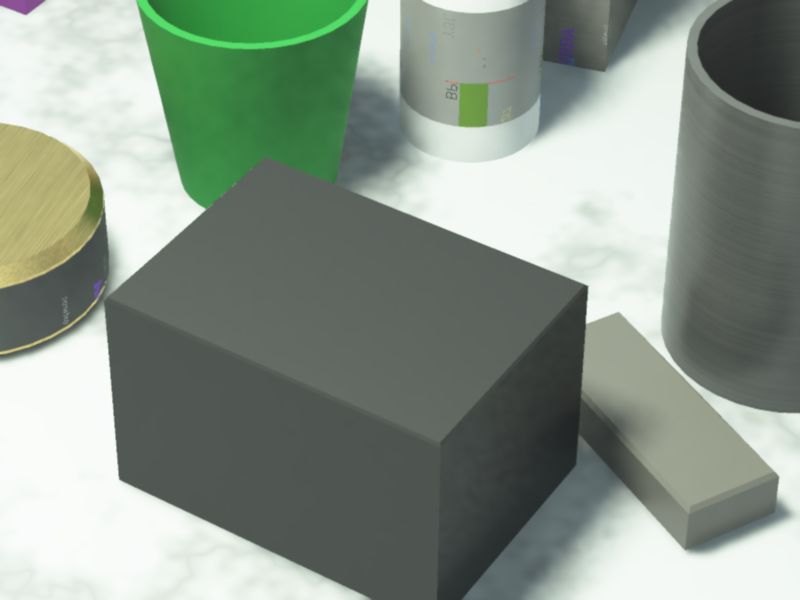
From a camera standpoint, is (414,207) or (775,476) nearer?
(775,476)

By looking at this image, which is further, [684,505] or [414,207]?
[414,207]

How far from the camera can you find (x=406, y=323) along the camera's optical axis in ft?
2.42

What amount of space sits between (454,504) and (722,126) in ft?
0.45

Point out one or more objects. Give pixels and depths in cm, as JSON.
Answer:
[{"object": "box", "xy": [347, 384], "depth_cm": 71.7}]

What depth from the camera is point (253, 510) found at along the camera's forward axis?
2.494ft

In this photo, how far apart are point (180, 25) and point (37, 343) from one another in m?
0.12

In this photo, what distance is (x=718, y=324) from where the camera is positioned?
80.4 cm

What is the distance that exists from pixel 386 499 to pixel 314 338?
0.05 metres

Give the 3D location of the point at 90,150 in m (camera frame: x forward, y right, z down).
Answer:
(0.914, -0.106, -0.051)

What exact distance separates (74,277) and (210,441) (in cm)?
10.0

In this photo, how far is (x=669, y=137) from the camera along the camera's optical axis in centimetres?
92.2

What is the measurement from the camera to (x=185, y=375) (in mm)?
743

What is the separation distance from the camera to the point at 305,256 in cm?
75.8

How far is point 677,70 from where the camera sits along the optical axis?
0.95 meters

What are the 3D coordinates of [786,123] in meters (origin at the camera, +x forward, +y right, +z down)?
(0.749, 0.108, -0.049)

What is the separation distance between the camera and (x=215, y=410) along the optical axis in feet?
2.44

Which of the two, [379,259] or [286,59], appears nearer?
[379,259]
